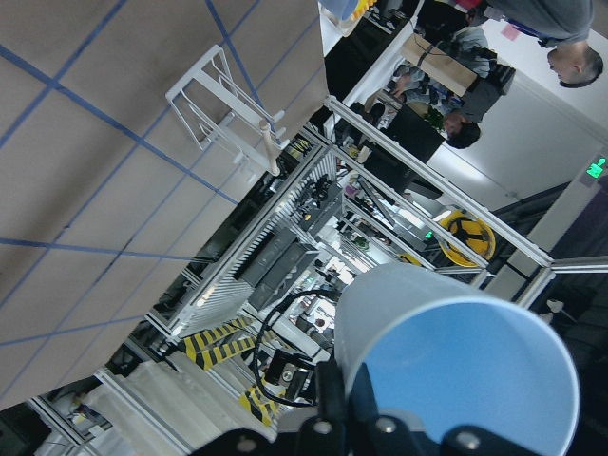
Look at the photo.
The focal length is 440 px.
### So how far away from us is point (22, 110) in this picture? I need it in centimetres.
Point (22, 110) sits about 53.6 centimetres away.

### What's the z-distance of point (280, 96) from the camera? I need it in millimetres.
Maybe 1180 millimetres.

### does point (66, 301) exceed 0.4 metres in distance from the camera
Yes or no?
yes

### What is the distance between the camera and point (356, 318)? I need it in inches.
Looks like 6.6 inches.

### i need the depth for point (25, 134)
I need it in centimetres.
Roughly 56.4 centimetres.

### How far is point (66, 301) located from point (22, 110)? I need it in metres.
Straight line: 0.545 metres.

